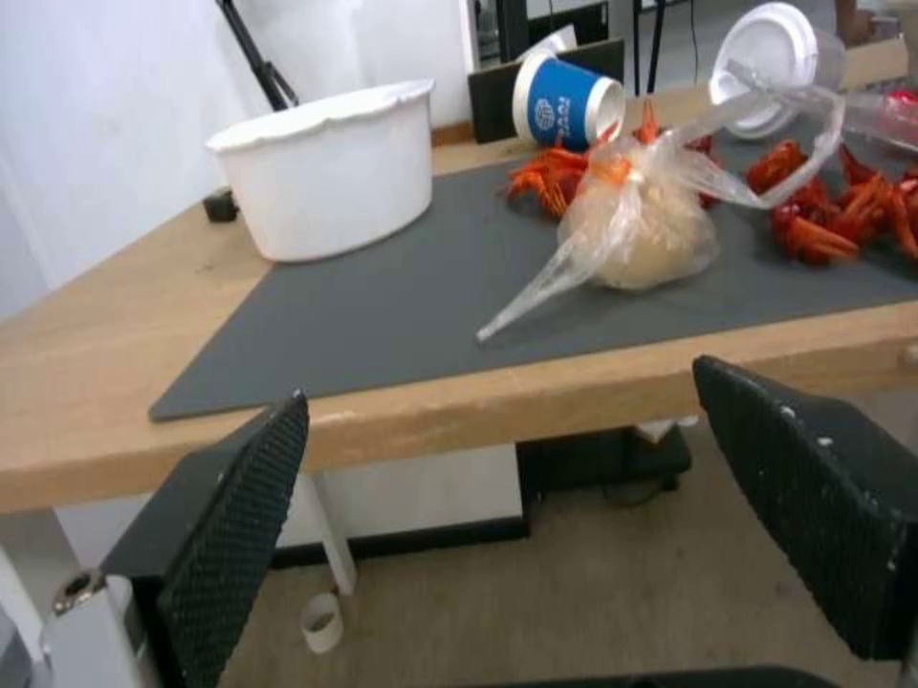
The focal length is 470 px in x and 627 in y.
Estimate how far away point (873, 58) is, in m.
0.661
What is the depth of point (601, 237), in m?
0.247
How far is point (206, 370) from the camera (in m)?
0.310
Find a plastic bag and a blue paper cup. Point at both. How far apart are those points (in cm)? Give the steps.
Plastic bag: at (636, 230), depth ≈ 24.8 cm
Blue paper cup: at (562, 98), depth ≈ 53.7 cm
Gap in the image plane ≈ 17.3 cm
Depth gap = 53.7 − 24.8 = 28.9 cm
Distance = √(gap in the image plane² + depth gap²) = √(17.3² + 28.9²) = 33.7 cm
